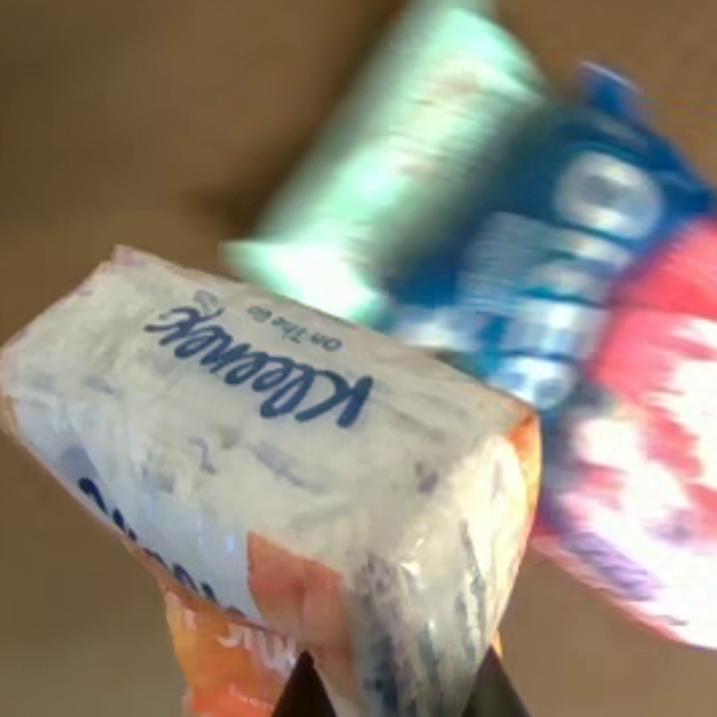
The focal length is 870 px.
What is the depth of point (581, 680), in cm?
31.7
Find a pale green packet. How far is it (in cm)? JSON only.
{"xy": [447, 98], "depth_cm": 28.4}
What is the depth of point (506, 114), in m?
0.289
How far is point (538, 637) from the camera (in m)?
0.310
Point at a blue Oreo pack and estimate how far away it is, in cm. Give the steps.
Pixel: (594, 194)
Endpoints: (487, 189), (612, 295)
Apparent size = √((612 − 487)² + (295 − 189)²) = 164 px
Physical size ≈ 5.0 cm
Depth = focal length × physical size ÷ apparent size = 870 × 5.0 ÷ 164 = 26.5 cm
